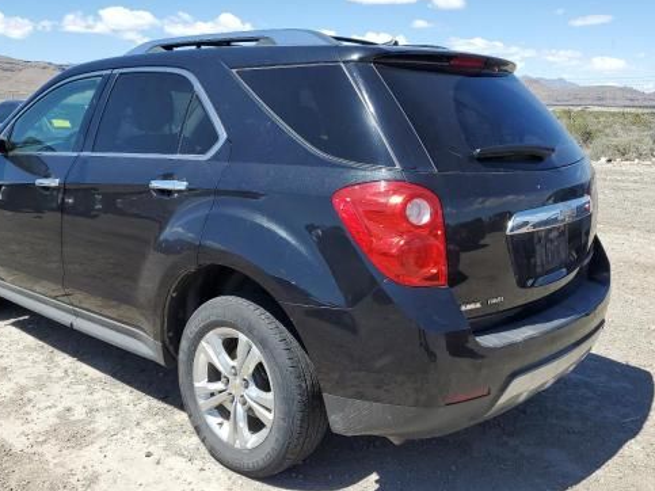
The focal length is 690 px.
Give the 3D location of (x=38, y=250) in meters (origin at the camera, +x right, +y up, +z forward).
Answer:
(-1.68, -0.03, 3.98)

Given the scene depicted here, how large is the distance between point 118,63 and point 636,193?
408 inches

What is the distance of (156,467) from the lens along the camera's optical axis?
3095 millimetres

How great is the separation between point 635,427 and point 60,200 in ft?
10.7

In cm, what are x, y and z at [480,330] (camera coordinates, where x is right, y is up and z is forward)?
(57, -32, 261)

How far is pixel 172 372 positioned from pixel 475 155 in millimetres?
2423

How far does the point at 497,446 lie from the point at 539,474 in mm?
278

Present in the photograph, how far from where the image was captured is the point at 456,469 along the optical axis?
10.3ft

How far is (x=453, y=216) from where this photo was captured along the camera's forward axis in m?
2.52

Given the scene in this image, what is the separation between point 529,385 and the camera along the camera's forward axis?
2771 mm

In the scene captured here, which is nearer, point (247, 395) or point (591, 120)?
point (247, 395)

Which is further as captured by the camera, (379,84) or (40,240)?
(40,240)

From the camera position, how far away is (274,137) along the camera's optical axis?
9.30 ft

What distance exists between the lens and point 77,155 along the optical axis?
3.73 metres

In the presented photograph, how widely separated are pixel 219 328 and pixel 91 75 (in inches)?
70.9

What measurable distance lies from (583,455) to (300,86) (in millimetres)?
2145

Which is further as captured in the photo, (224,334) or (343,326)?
(224,334)

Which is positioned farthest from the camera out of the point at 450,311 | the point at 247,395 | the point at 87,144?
the point at 87,144

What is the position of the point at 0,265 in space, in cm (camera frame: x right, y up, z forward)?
(-209, -13, 438)

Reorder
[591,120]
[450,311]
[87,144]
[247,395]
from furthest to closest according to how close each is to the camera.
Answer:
[591,120], [87,144], [247,395], [450,311]

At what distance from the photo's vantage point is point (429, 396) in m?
2.49

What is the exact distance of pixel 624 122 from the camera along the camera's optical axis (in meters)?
35.6

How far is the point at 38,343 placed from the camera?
4.61 metres
